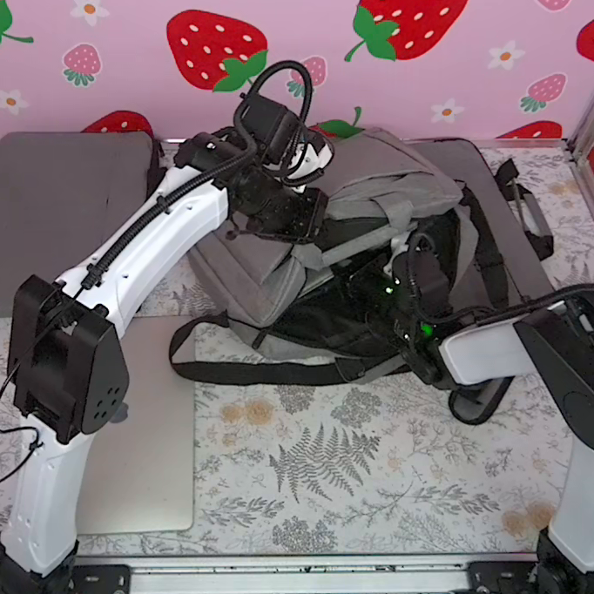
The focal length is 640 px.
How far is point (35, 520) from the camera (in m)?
0.612
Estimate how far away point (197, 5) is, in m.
1.053
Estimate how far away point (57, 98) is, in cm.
118.8
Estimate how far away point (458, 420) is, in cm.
89.0
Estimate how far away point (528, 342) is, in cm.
55.9
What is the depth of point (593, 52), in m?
1.127
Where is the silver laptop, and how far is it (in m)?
(140, 479), 0.868 m
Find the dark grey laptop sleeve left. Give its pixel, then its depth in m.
(43, 198), 1.201 m
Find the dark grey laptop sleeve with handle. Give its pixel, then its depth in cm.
(497, 259), 94.7 cm
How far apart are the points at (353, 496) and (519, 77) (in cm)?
79.3
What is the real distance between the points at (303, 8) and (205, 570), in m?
0.844
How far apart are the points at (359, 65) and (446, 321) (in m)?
0.537
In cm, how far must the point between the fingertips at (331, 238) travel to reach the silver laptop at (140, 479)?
42.0
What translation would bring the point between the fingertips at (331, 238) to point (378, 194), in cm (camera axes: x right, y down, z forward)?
6.1, -5.8, -0.9
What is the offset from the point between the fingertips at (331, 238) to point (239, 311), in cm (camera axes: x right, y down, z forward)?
-12.4, 10.2, 2.1
